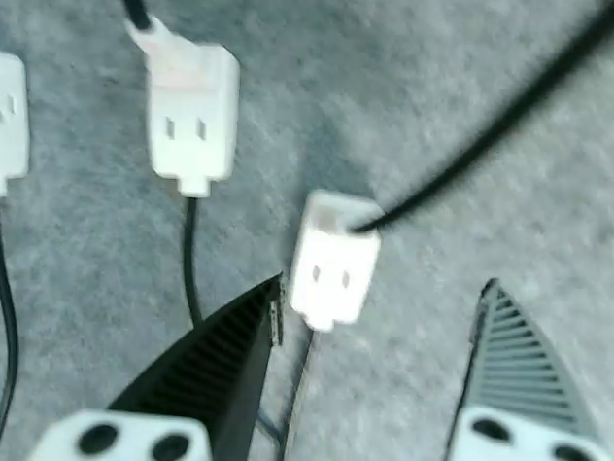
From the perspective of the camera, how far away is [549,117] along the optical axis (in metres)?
0.184

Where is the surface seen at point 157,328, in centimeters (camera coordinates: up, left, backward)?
(-5.2, 7.9, -23.4)

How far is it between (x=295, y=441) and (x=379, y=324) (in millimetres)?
73

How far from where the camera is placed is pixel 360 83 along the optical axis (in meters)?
0.197

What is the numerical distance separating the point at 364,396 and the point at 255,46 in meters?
0.172

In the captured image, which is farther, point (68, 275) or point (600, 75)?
point (68, 275)

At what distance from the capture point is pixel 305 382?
21.4 centimetres

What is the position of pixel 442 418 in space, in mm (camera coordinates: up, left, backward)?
(-86, -62, -200)

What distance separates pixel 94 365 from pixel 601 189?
10.34 inches

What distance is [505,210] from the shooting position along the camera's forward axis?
18.9 cm

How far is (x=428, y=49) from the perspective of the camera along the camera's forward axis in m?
0.189

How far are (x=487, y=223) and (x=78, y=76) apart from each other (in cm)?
21.9

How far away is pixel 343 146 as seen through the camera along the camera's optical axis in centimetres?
20.7

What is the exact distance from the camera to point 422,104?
0.192 metres

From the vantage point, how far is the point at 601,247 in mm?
183
